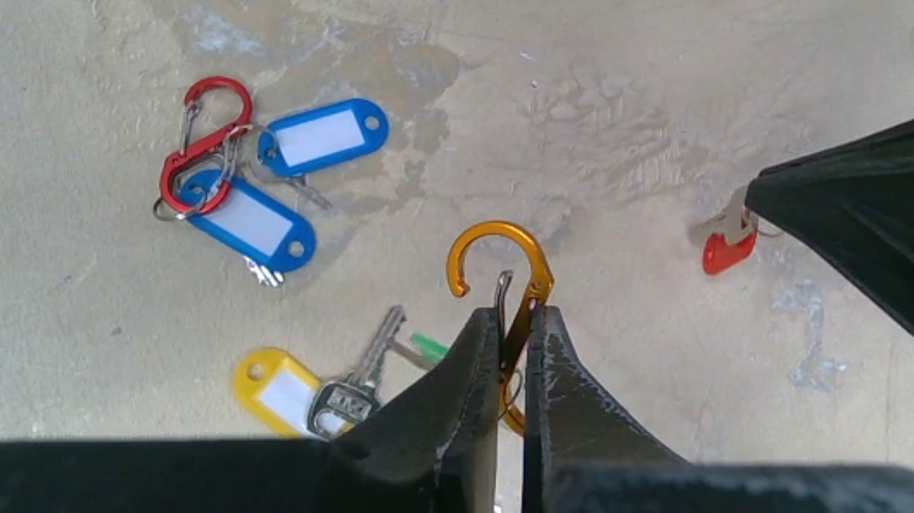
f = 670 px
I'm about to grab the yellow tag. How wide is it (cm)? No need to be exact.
about 3 cm
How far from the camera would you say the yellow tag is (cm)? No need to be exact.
about 23 cm
